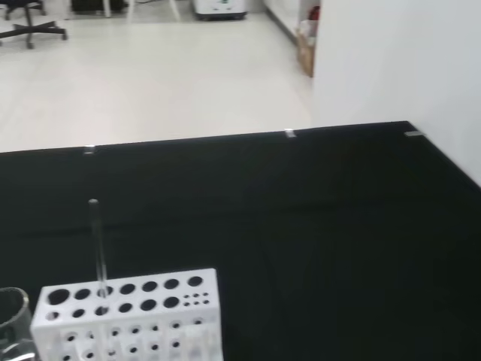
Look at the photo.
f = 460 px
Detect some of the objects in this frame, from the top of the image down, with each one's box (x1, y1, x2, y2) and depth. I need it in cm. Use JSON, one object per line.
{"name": "black office chair", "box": [0, 0, 68, 49], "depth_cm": 389.2}
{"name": "brown cardboard box", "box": [297, 32, 316, 77], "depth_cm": 328.8}
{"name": "glass stirring rod", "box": [89, 199, 112, 353], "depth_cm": 50.2}
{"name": "clear glass beaker", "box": [0, 287, 39, 361], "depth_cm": 57.5}

